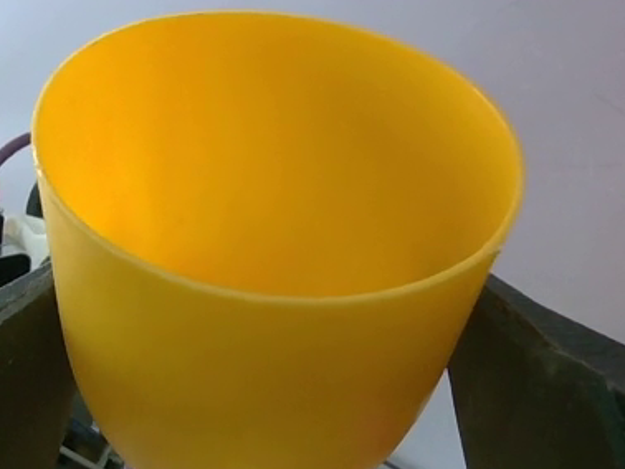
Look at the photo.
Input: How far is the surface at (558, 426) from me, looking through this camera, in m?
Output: It's roughly 0.090 m from the lens.
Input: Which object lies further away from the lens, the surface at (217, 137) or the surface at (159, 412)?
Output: The farther one is the surface at (217, 137).
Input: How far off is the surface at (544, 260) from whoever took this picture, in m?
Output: Roughly 0.697 m from the viewpoint.
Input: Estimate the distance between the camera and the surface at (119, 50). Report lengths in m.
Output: 0.121 m or so.
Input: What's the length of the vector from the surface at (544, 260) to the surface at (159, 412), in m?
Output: The distance is about 0.653 m.
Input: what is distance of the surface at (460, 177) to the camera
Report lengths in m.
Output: It's 0.128 m away.
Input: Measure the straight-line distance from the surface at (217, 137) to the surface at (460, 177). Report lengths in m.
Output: About 0.056 m.
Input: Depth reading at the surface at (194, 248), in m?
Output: 0.160 m, roughly.
